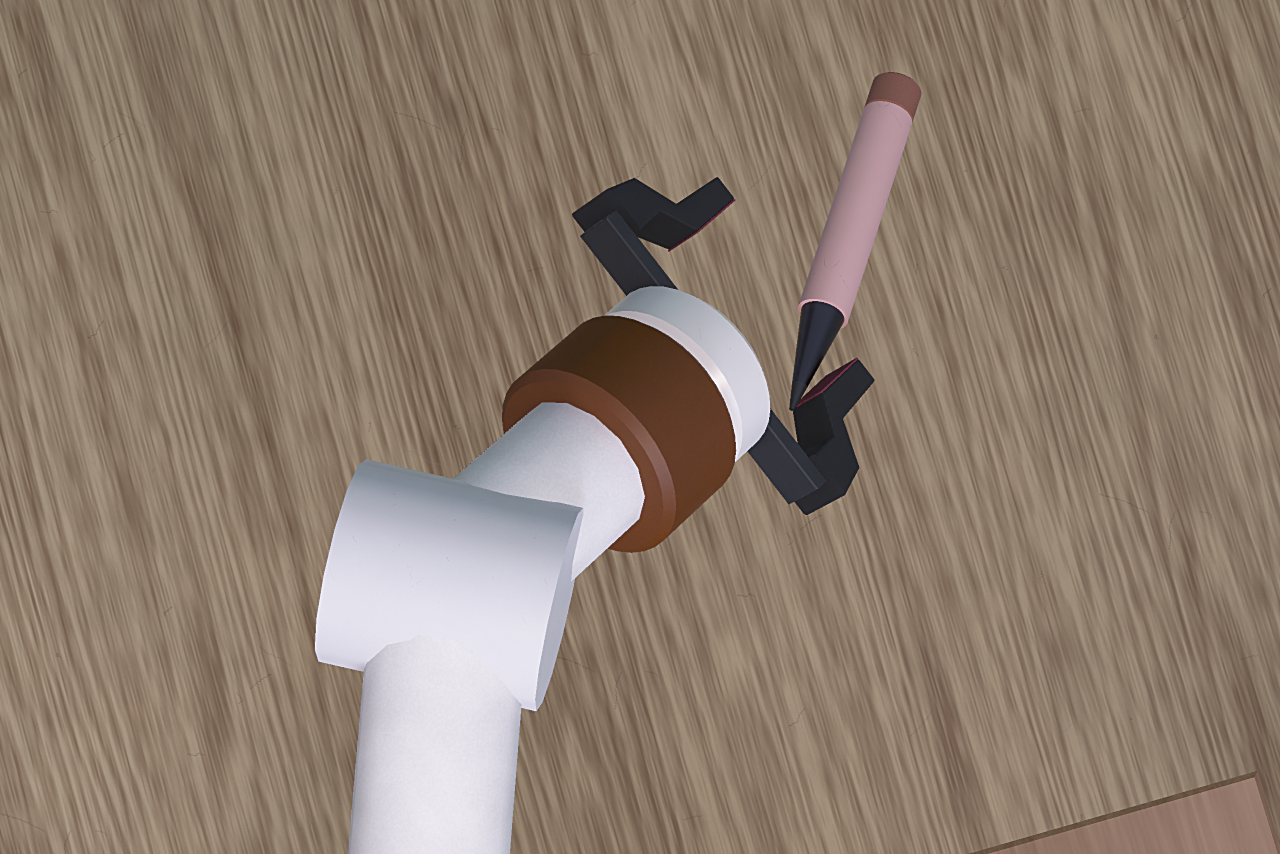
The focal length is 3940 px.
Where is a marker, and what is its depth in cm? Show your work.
Position in the image: (853, 222)
Edge pixels: (822, 234), (870, 250)
Apparent span = sqrt((870 - 822)**2 + (250 - 234)**2) = 51 px
True span ~ 1.8 cm
Distance from the camera = focal length * true span / apparent span = 3940 * 1.8 / 51 = 139.1 cm
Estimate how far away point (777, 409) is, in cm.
221.2
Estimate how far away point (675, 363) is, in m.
1.299
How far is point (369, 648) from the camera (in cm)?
124.8
